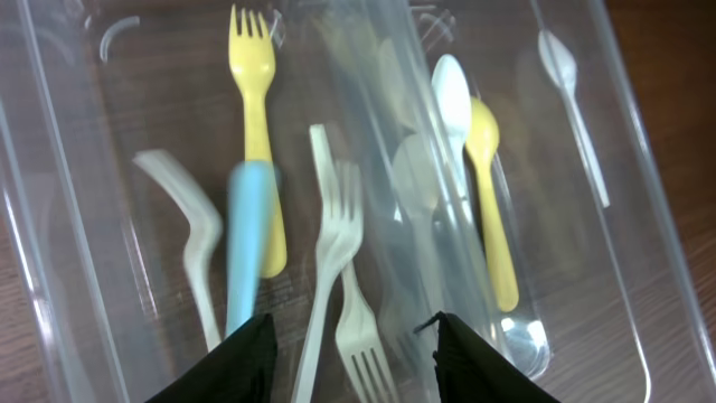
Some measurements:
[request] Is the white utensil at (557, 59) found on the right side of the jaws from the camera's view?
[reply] Yes.
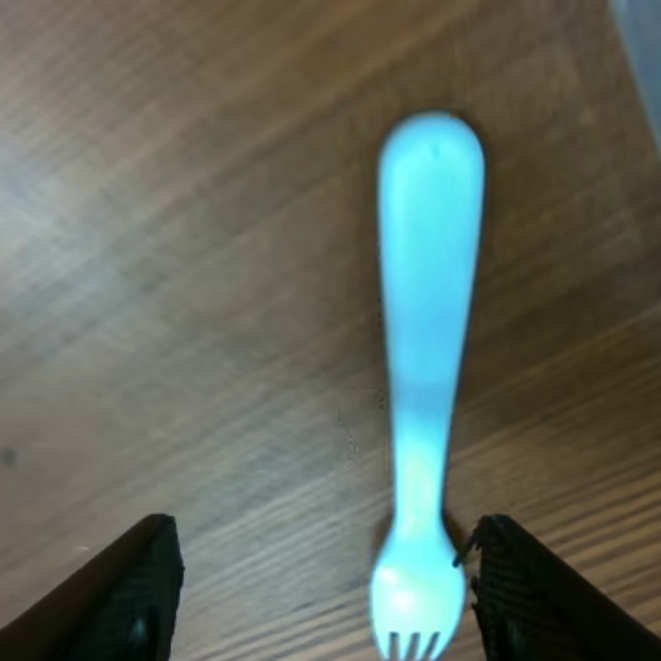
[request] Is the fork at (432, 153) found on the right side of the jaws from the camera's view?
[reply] Yes.
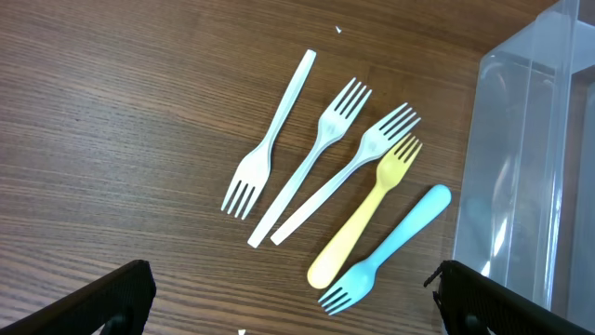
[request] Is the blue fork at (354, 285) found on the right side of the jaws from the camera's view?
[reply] Yes.
